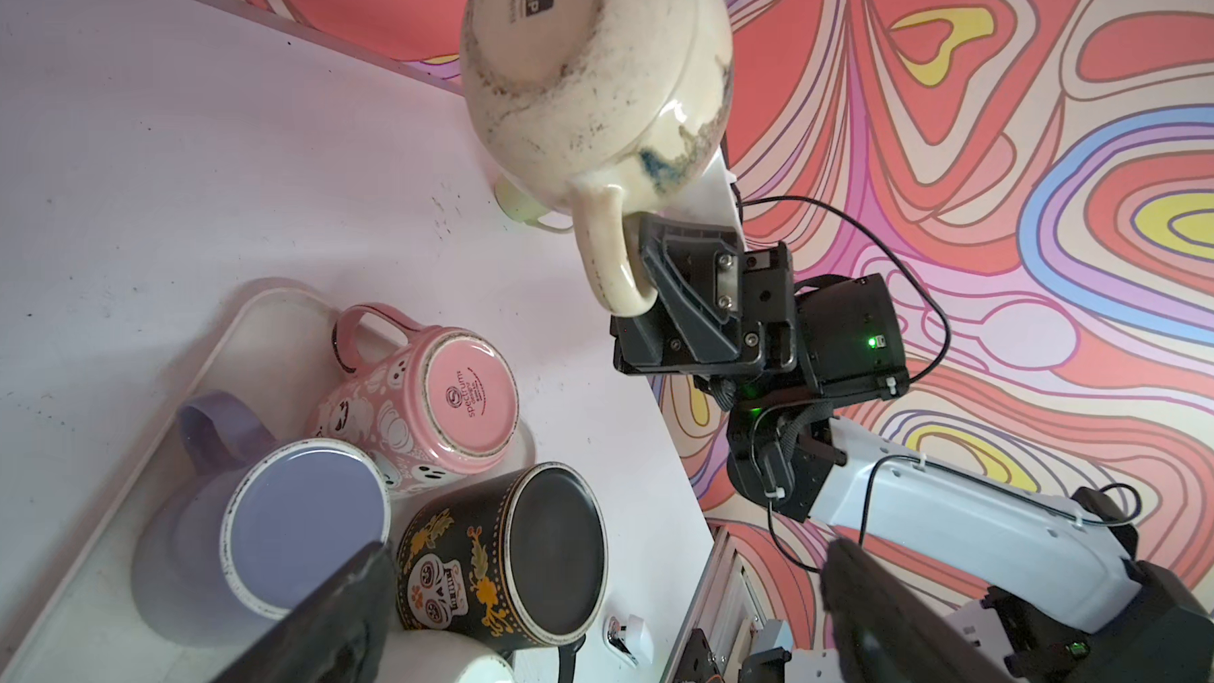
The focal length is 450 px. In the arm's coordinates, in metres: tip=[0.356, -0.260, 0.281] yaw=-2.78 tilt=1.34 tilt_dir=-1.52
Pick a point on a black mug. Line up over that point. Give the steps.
Black mug: pixel (504, 558)
Spot straight below the gripper: (152, 671)
Error right in the image ~ 0.108 m
Error up in the image ~ 0.049 m
Image right, in the arm's axes = (cos(yaw), sin(yaw)) = (cos(-2.78), sin(-2.78)) = (-0.935, -0.354)
Image up, in the arm's axes = (-sin(yaw), cos(yaw)) = (0.354, -0.935)
Move = error right * image right + error up * image up = 0.108 * (-0.935, -0.354) + 0.049 * (0.354, -0.935) = (-0.084, -0.084) m
Goal = tip + move = (0.356, -0.260) + (-0.084, -0.084) = (0.272, -0.344) m
Distance to move = sqrt((-0.084)**2 + (-0.084)**2) = 0.119 m
Lined up before moving (within 0.02 m)? 0.119 >= 0.02, so no
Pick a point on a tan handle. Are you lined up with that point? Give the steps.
Tan handle: pixel (625, 292)
Spot straight below the gripper: (152, 671)
Error right in the image ~ 0.018 m
Error up in the image ~ 0.092 m
Image right, in the arm's axes = (cos(yaw), sin(yaw)) = (cos(-2.78), sin(-2.78)) = (-0.935, -0.354)
Image up, in the arm's axes = (-sin(yaw), cos(yaw)) = (0.354, -0.935)
Move = error right * image right + error up * image up = 0.018 * (-0.935, -0.354) + 0.092 * (0.354, -0.935) = (0.016, -0.092) m
Goal = tip + move = (0.356, -0.260) + (0.016, -0.092) = (0.372, -0.352) m
Distance to move = sqrt(0.016**2 + (-0.092)**2) = 0.093 m
Lined up (within 0.02 m)? 0.093 >= 0.02, so no
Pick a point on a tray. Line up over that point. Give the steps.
Tray: pixel (91, 667)
Spot straight below the gripper: (152, 671)
Error right in the image ~ -0.022 m
Error up in the image ~ 0.001 m
Image right, in the arm's axes = (cos(yaw), sin(yaw)) = (cos(-2.78), sin(-2.78)) = (-0.935, -0.354)
Image up, in the arm's axes = (-sin(yaw), cos(yaw)) = (0.354, -0.935)
Move = error right * image right + error up * image up = -0.022 * (-0.935, -0.354) + 0.001 * (0.354, -0.935) = (0.021, 0.007) m
Goal = tip + move = (0.356, -0.260) + (0.021, 0.007) = (0.377, -0.253) m
Distance to move = sqrt(0.021**2 + 0.007**2) = 0.022 m
Lined up before moving (within 0.02 m)? 0.022 >= 0.02, so no
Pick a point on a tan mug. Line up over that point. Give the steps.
Tan mug: pixel (598, 54)
Spot straight below the gripper: (152, 671)
Error right in the image ~ -0.042 m (measured in the arm's xy plane; from this camera angle, the point appears right of the landing spot)
Error up in the image ~ 0.115 m
Image right, in the arm's axes = (cos(yaw), sin(yaw)) = (cos(-2.78), sin(-2.78)) = (-0.935, -0.354)
Image up, in the arm's axes = (-sin(yaw), cos(yaw)) = (0.354, -0.935)
Move = error right * image right + error up * image up = -0.042 * (-0.935, -0.354) + 0.115 * (0.354, -0.935) = (0.080, -0.093) m
Goal = tip + move = (0.356, -0.260) + (0.080, -0.093) = (0.436, -0.353) m
Distance to move = sqrt(0.080**2 + (-0.093)**2) = 0.123 m
Lined up before moving (within 0.02 m)? 0.123 >= 0.02, so no
